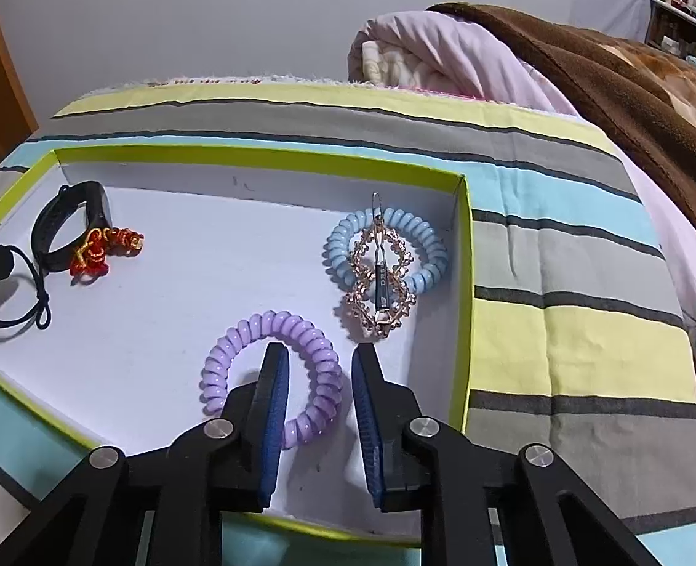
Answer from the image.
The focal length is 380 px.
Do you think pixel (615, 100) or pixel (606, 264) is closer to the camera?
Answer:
Pixel (606, 264).
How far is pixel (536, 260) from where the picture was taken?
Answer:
17.4 centimetres.
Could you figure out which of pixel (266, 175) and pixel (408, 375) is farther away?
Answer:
Pixel (266, 175).
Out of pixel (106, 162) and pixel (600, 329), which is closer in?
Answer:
Pixel (600, 329).
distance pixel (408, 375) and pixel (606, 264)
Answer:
12.7 centimetres.
